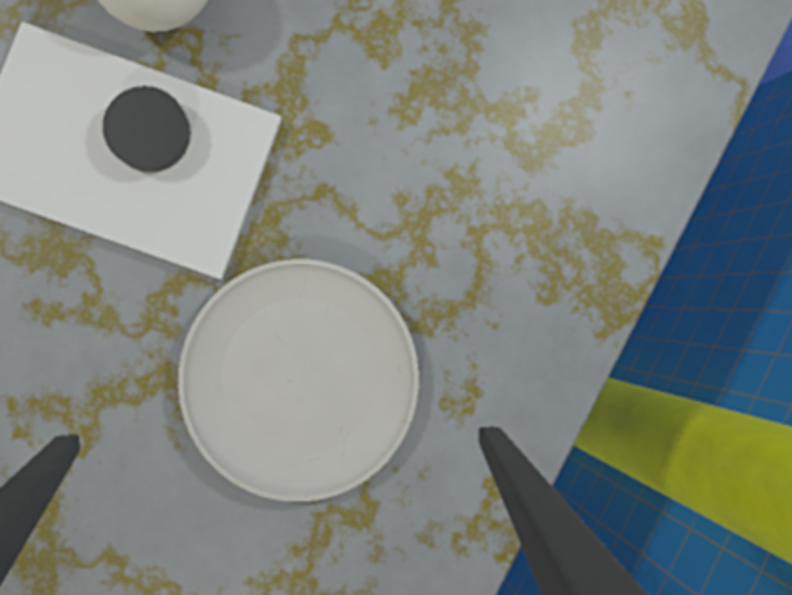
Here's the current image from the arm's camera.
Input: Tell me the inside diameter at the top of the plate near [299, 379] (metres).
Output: 0.13 m
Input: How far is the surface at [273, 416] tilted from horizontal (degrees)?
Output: 0°
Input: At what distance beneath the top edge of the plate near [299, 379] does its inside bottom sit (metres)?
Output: 0.01 m
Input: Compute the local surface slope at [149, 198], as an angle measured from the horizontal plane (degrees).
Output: 0°
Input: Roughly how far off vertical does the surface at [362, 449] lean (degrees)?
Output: 66°
